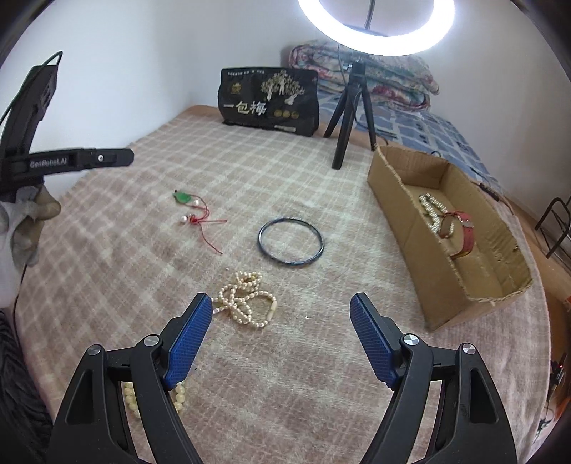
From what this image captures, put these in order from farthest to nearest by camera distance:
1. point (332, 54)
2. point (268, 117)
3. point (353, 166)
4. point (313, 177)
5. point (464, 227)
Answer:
1. point (332, 54)
2. point (268, 117)
3. point (353, 166)
4. point (313, 177)
5. point (464, 227)

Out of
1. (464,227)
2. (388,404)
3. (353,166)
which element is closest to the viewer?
(388,404)

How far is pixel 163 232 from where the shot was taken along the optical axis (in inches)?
9.36

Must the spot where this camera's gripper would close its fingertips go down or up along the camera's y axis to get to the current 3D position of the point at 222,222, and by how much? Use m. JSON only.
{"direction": "up", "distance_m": 0.053}

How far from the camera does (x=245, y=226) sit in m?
0.248

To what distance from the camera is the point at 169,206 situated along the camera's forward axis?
26.8 centimetres

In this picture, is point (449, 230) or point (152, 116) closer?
point (449, 230)

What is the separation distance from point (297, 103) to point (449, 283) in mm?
417

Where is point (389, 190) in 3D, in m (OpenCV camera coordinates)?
(0.134, -0.058, 0.245)

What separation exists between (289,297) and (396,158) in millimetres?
271

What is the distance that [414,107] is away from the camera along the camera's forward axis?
0.780 m

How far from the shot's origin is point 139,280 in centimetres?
19.2

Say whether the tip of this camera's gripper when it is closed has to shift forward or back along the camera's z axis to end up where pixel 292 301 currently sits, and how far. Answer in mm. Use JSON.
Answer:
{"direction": "forward", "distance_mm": 58}

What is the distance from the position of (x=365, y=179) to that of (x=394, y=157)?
6.1 centimetres

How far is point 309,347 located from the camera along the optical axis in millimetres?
159

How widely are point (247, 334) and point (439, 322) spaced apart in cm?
17.0

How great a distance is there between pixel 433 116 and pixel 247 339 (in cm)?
151.6

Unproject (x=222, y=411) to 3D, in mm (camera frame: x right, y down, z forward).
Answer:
(-44, 130, 121)

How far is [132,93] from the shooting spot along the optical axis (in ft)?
1.186

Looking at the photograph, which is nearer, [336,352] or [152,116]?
[336,352]

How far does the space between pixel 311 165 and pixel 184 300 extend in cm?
27.9

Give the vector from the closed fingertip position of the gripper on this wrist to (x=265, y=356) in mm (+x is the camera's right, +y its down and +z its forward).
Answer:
(-13, 57, 25)

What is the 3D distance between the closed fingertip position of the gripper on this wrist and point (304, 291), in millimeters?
69

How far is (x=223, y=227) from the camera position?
245mm

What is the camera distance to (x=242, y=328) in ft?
0.555

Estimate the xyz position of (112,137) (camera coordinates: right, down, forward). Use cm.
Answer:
(-40.9, -24.0, 37.2)
